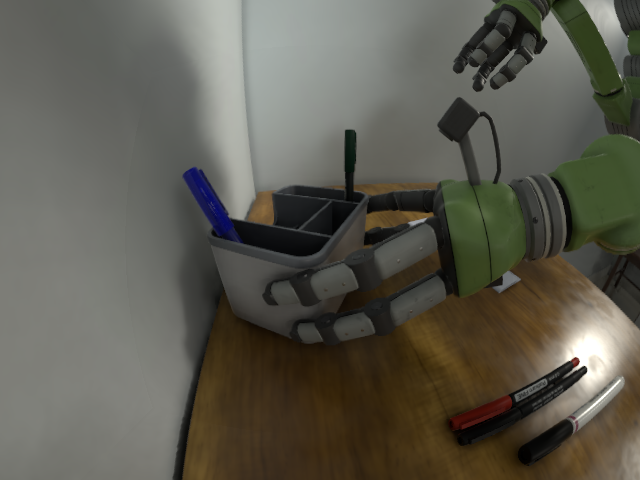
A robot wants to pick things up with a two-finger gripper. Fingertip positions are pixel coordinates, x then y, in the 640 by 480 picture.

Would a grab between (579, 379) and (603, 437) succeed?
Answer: No

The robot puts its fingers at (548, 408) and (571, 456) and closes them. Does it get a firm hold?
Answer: Yes

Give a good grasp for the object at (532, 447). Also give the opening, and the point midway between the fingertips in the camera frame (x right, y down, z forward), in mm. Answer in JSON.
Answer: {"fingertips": [[557, 408], [567, 454]], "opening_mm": 39, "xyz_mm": [165, 130, 71]}

